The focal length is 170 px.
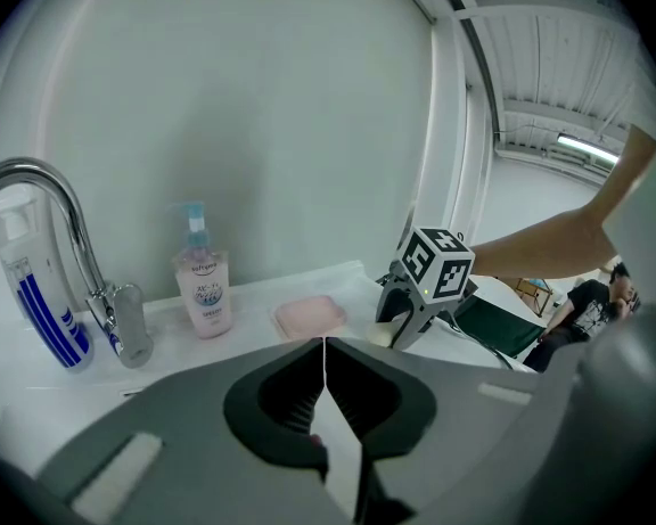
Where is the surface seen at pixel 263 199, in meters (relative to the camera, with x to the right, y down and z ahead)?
(-0.175, -0.170, 0.434)

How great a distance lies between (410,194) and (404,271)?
0.95m

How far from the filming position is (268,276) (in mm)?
534

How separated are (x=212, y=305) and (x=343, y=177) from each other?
0.57m

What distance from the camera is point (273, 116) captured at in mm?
353

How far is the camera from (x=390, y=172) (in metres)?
0.76

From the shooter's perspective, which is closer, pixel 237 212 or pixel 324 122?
pixel 237 212

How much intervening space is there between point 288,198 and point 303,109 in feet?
0.88

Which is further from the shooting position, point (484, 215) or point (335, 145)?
point (484, 215)

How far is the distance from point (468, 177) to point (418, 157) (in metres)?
1.16

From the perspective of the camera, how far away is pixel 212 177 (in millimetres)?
328

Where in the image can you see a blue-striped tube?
(37, 298)

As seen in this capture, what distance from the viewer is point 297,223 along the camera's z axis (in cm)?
53.6

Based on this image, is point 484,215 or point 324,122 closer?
point 324,122

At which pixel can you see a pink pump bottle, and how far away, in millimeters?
(202, 286), 182 millimeters

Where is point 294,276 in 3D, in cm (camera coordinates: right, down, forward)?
(-7.1, 2.9, 35.7)

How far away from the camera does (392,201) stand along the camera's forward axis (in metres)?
0.87

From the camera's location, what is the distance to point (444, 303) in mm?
219

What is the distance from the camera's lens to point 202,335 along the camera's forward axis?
20.8cm
